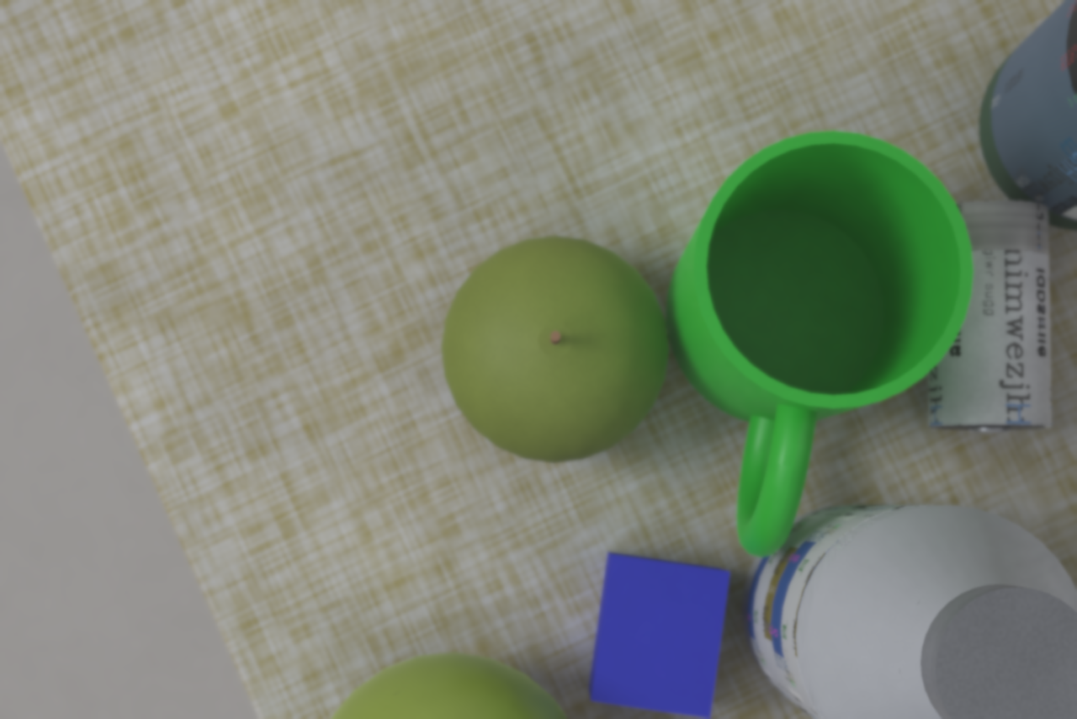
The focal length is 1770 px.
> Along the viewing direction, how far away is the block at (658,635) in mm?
471 mm
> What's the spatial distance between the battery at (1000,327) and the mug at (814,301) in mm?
55 mm
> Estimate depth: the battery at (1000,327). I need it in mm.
475 mm
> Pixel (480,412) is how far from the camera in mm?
464 mm
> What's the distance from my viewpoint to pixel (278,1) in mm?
517 mm
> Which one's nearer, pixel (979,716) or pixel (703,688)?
pixel (979,716)
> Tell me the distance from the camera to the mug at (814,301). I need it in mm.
505 mm
